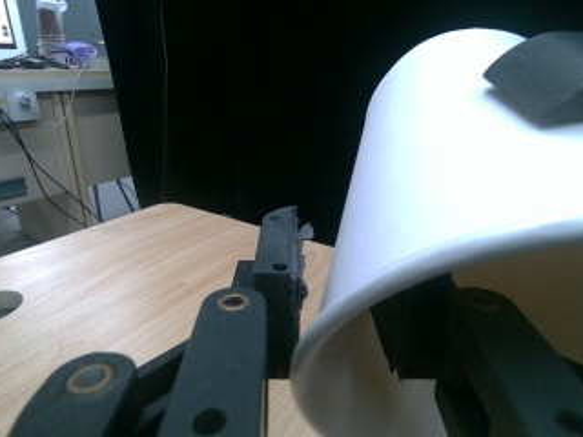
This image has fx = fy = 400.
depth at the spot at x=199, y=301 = 32 centimeters
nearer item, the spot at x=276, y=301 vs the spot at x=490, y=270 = the spot at x=276, y=301
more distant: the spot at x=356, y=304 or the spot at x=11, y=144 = the spot at x=11, y=144
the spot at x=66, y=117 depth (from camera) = 135 centimeters
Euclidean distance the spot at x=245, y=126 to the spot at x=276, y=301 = 112 centimeters
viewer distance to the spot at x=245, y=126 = 116 centimeters
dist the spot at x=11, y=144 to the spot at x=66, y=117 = 19 centimeters
